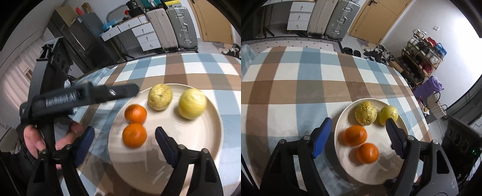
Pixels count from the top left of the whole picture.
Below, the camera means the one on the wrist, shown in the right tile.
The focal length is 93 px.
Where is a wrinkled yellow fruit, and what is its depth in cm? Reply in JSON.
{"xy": [365, 113], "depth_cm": 16.7}
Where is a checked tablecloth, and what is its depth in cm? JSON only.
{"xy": [290, 84], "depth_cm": 16.8}
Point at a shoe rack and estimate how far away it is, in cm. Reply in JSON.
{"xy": [425, 58], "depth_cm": 117.2}
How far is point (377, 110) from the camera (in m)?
0.23
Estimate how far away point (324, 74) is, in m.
0.23
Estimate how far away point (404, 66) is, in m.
1.47
